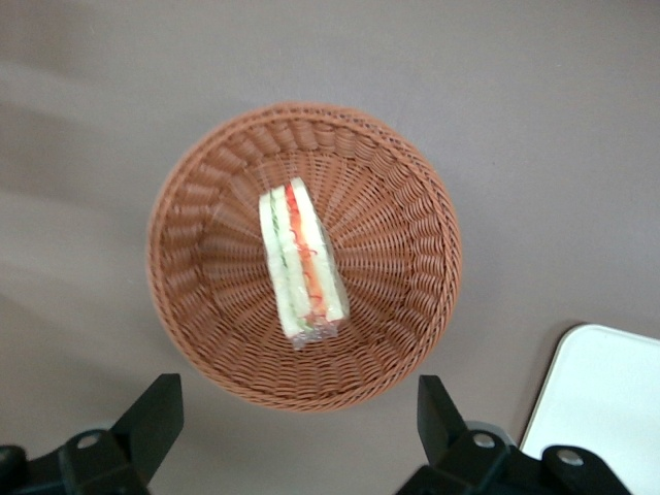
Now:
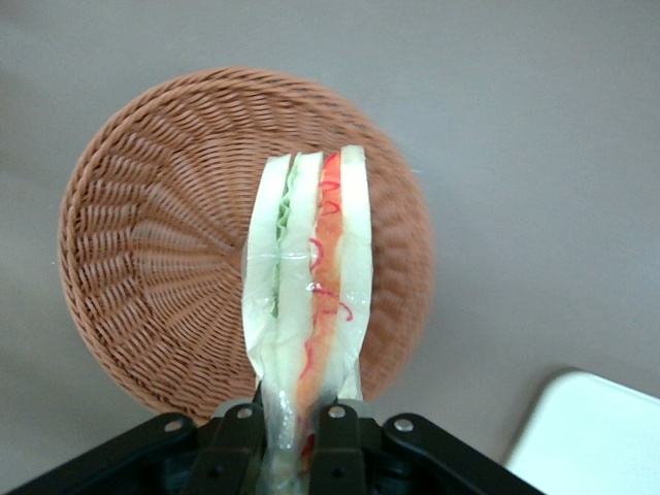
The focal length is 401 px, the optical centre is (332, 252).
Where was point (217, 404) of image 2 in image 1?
[288, 385]
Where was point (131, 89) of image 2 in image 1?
[189, 126]
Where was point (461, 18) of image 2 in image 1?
[460, 42]
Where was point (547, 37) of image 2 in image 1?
[531, 51]
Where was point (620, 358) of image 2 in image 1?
[619, 310]
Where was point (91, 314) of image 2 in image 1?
[177, 319]
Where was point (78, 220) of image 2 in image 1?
[163, 240]
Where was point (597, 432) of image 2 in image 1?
[607, 374]
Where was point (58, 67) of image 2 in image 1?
[125, 114]
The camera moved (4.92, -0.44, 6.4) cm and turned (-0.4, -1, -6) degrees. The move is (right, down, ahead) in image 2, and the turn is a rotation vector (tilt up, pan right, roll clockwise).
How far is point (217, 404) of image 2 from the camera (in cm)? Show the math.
Match in image 1: (288, 385)
Lens distortion: small
With the camera's turn undone = (288, 385) rotated by (0.4, 1, 6) degrees = (282, 377)
Disparity in x = 282 - 217 = 65 px
Pixels from centre = 282 - 332 = -50 px
Depth = (focal length · move right - pixels from centre · move ahead) / disparity = (401 · 4.92 - (-50) · 6.4) / 65 = (1972.92 - (-320)) / 65 = 2292.92 / 65 = 35.3 cm
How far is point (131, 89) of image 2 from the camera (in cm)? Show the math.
Match in image 1: (189, 126)
Lens distortion: small
With the camera's turn undone = (189, 126) rotated by (0.4, 1, 6) degrees = (211, 110)
Disparity in x = 211 - 131 = 80 px
Pixels from centre = 211 - 332 = -121 px
Depth = (focal length · move right - pixels from centre · move ahead) / disparity = (401 · 4.92 - (-121) · 6.4) / 80 = (1972.92 - (-774.4)) / 80 = 2747.32 / 80 = 34.3 cm
